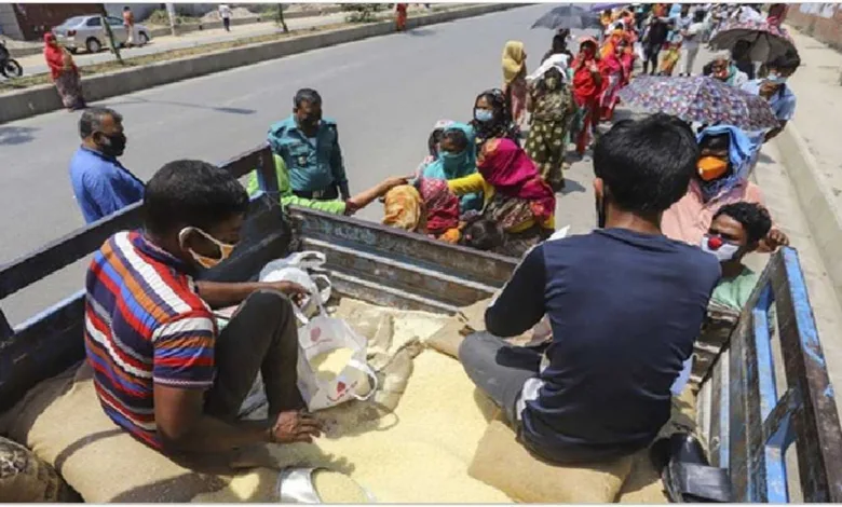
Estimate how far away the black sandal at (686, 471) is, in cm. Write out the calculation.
Endpoints: (653, 445), (731, 501)
Real span: about 32.1 cm
Apparent span = sqrt((731 - 653)^2 + (501 - 445)^2) = 96 px
Focal length: about 530 px
Depth = focal length * real span / apparent span = 530 * 32.1 / 96 = 177.2 cm
